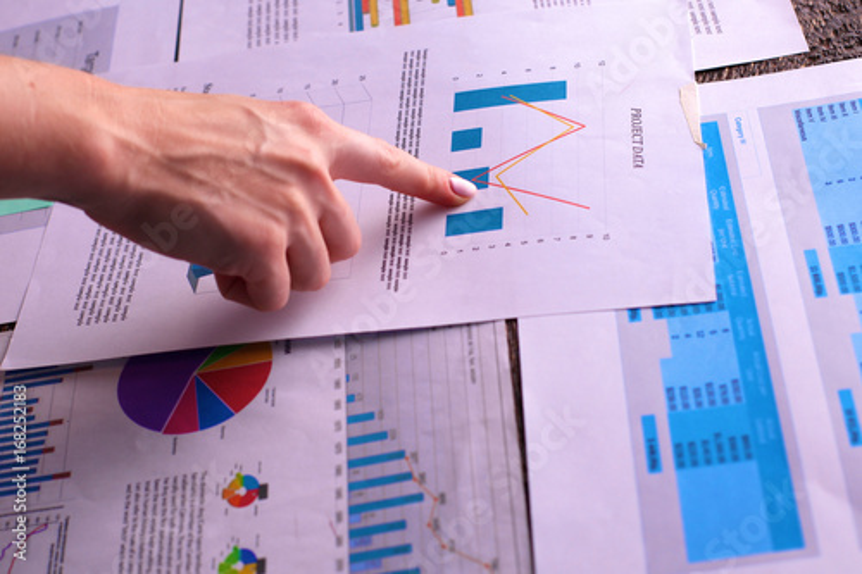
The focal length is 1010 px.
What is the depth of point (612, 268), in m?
0.407
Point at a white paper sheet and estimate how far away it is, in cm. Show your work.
Location: (435, 454)
Edge pixels: (423, 330), (445, 571)
Span in the image = √((445 − 423)² + (571 − 330)²) = 242 px
Physical span ≈ 9.3 cm
Depth = focal length × physical span ÷ span in the image = 1010 × 9.3 ÷ 242 = 38.8 cm
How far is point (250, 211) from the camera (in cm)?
39.1
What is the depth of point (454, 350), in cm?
40.6
